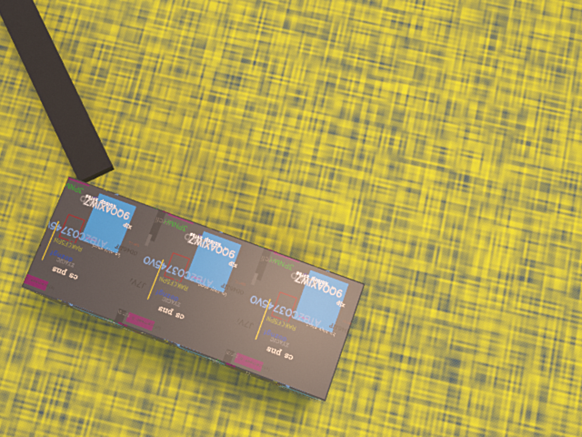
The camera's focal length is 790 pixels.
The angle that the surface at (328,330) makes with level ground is 0 deg.
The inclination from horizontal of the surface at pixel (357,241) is 0 deg.
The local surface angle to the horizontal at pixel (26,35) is 0 deg.
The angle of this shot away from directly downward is 13 deg.
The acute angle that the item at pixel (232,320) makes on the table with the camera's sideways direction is 20 deg.
